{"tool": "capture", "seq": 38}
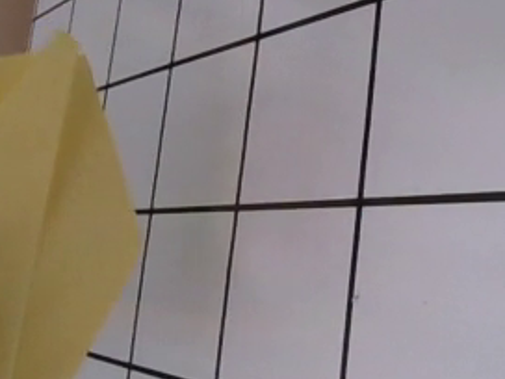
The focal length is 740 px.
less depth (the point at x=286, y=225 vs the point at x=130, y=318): point at x=286, y=225
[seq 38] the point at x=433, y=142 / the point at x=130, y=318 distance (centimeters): 26.6
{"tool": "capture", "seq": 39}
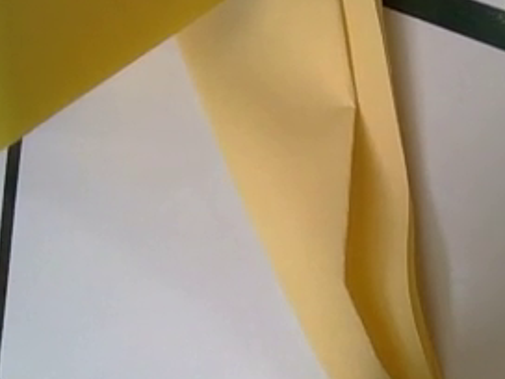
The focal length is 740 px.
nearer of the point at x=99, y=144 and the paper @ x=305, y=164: paper @ x=305, y=164
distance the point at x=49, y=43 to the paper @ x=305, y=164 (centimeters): 3.6
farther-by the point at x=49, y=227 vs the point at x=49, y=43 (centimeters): 6.8
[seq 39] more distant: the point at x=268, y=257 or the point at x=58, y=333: point at x=58, y=333
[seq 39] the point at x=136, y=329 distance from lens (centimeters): 12.5
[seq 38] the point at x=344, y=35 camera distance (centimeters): 36.5
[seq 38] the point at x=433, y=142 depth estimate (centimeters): 30.4
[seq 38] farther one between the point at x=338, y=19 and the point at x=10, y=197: point at x=338, y=19
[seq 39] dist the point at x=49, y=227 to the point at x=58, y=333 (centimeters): 2.0
